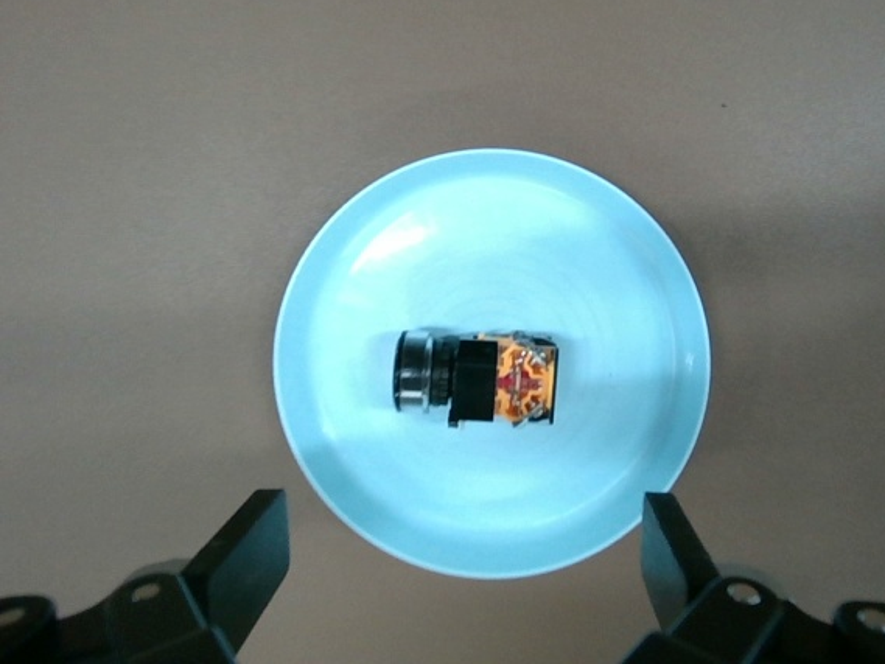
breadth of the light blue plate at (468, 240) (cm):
19
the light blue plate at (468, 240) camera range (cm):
26
